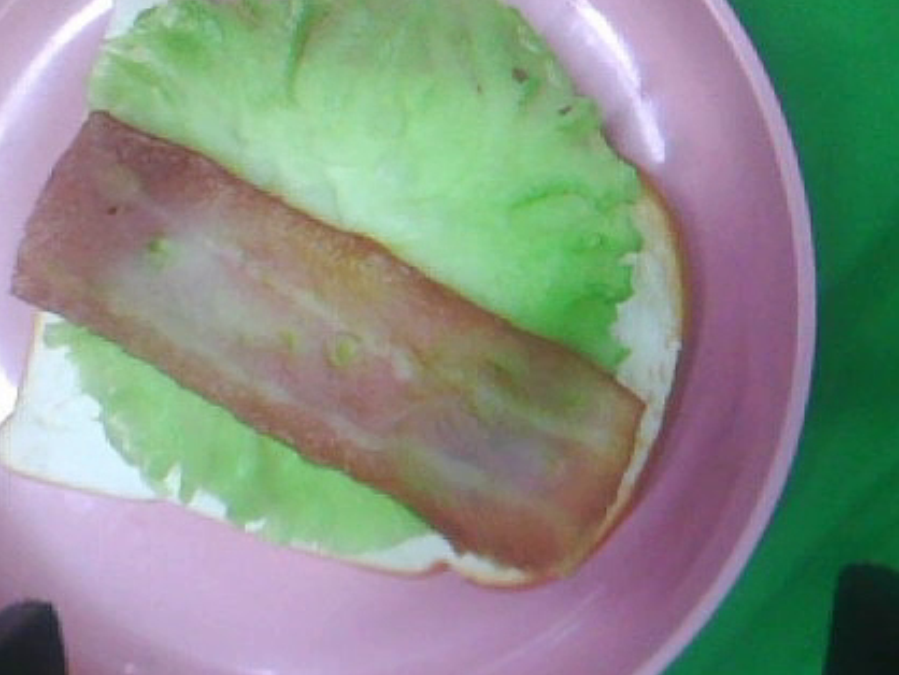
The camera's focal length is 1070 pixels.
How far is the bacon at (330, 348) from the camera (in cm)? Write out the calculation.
Physical size ~ 12.9 cm
Edge pixels: (43, 189), (613, 505)
Apparent size = sqrt((613 - 43)**2 + (505 - 189)**2) = 652 px
Distance = focal length * physical size / apparent size = 1070 * 12.9 / 652 = 21.2 cm
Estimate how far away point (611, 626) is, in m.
0.23
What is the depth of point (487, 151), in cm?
21.0
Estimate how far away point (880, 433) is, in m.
0.24
